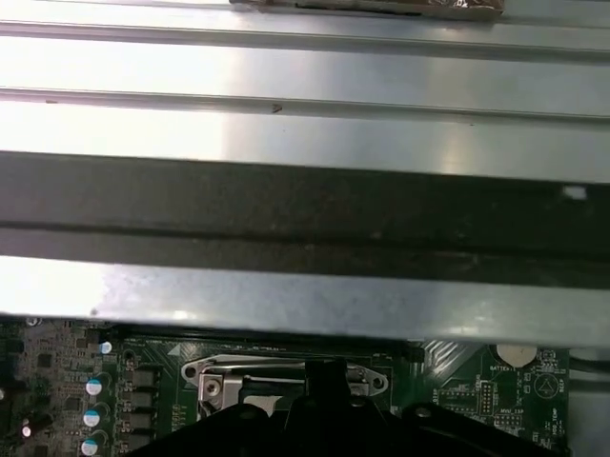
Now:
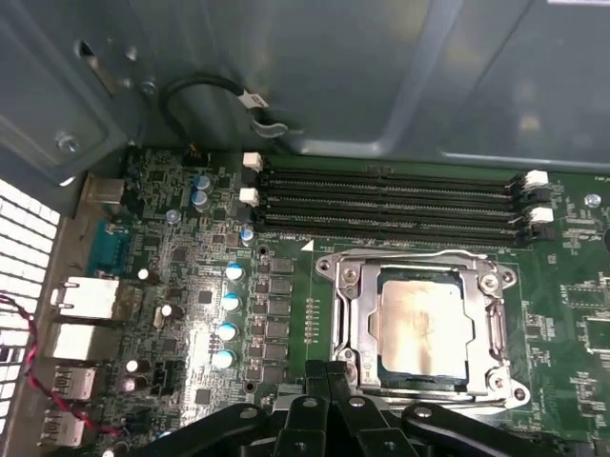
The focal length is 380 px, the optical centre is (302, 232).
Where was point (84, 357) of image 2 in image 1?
out of view
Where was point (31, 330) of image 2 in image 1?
out of view
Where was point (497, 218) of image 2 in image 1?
hidden
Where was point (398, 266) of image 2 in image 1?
[263, 378]
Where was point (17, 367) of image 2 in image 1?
out of view
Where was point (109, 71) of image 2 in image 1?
out of view
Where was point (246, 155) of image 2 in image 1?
hidden
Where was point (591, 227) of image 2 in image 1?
hidden
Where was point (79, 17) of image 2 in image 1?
out of view
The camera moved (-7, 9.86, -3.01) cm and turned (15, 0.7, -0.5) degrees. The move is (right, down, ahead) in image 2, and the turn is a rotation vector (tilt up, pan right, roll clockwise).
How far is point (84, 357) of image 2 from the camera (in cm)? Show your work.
In image 1: out of view, so can't triangulate
Depth: about 15.3 cm
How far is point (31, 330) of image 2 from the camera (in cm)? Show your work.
In image 1: out of view, so can't triangulate
Depth: about 14.7 cm
